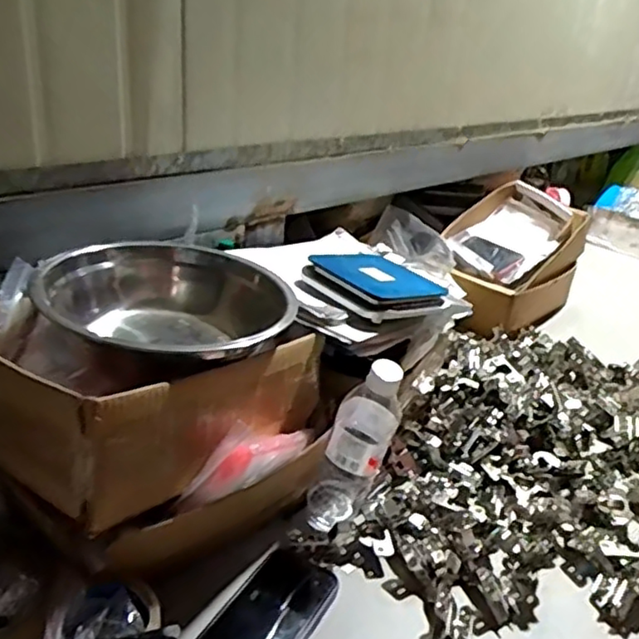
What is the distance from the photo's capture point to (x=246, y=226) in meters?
0.92

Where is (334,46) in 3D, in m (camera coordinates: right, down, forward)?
(0.020, -0.375, 0.891)

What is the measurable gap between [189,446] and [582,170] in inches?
76.63

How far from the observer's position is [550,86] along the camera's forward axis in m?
1.37

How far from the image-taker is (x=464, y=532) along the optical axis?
2.325ft

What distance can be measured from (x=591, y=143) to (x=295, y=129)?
3.523 ft

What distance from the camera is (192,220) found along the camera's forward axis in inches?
31.82

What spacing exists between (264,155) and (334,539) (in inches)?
20.06

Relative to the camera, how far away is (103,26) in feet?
2.09

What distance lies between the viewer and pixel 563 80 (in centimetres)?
139.6

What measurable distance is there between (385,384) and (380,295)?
13.3 centimetres

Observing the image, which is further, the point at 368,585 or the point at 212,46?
the point at 212,46

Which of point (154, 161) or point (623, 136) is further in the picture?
point (623, 136)

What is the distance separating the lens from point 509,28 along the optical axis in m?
1.19

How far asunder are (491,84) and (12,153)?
2.943 ft

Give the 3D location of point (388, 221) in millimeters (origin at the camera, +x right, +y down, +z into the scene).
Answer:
(128, -180, 1201)

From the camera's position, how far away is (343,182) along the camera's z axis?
3.371 feet

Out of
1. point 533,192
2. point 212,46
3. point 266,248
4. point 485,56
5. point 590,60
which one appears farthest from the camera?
point 590,60

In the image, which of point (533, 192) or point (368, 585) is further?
point (533, 192)

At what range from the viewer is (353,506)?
2.442ft

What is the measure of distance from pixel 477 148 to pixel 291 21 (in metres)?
0.56

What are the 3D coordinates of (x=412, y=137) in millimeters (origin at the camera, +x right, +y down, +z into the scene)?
(158, -311, 1108)

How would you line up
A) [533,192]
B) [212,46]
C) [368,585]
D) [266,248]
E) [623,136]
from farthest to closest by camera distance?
1. [623,136]
2. [533,192]
3. [266,248]
4. [212,46]
5. [368,585]
